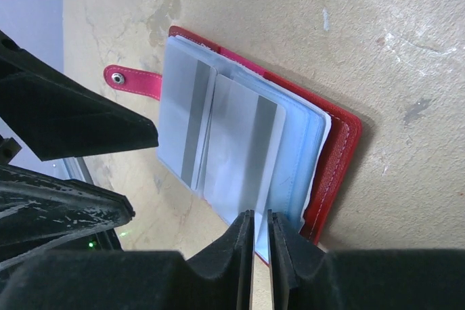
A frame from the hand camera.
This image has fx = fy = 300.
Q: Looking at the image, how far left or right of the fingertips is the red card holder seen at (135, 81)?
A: Left: 4.0 in
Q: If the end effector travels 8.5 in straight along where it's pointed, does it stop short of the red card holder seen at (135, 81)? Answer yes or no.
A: No
